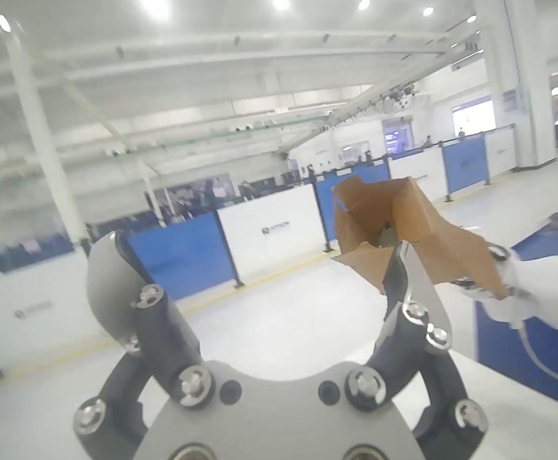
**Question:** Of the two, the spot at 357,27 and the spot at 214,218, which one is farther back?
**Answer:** The spot at 357,27

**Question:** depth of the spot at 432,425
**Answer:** 6 centimetres

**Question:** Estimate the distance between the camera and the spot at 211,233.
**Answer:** 306 centimetres

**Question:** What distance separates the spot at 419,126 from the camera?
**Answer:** 585 centimetres

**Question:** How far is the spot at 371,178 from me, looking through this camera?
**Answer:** 374 centimetres

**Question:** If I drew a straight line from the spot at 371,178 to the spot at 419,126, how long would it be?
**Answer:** 353 centimetres

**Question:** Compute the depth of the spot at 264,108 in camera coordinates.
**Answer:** 537 centimetres

